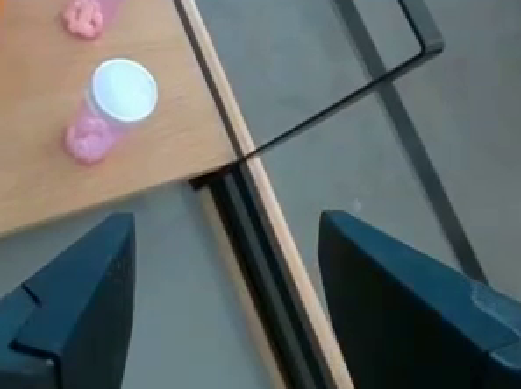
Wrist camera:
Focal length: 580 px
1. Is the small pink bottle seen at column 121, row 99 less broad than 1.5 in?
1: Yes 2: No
1
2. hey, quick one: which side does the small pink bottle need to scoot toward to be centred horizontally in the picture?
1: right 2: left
1
